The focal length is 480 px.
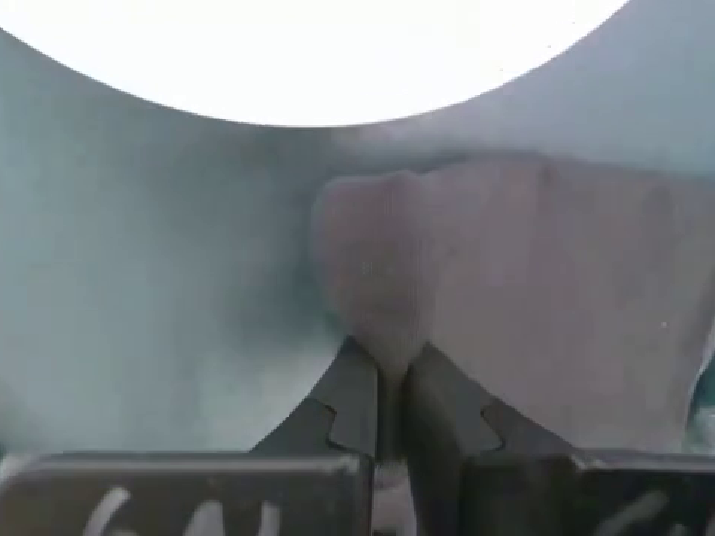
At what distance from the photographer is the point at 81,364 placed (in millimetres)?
175

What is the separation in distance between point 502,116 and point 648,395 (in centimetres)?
13.4

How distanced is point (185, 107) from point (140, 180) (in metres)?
0.050

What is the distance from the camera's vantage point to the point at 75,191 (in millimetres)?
158

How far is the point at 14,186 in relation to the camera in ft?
0.506

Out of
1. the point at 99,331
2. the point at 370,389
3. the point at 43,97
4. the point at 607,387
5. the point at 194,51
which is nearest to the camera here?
the point at 370,389

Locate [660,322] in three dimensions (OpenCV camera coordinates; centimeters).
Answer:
(12.2, 2.2, 19.9)

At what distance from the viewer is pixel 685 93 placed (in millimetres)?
178

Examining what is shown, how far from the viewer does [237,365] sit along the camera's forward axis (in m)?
0.185

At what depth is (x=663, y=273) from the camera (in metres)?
0.193

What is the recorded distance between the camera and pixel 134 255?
0.548 ft

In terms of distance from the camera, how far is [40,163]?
15.3cm

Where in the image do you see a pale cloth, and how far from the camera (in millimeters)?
[560,283], 186 millimeters

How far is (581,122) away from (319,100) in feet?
0.331

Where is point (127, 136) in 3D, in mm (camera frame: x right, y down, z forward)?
(-75, -43, 155)

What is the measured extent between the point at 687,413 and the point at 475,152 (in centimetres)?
15.2

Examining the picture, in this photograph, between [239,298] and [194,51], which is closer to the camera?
[194,51]

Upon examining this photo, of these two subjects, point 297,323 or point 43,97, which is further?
point 297,323
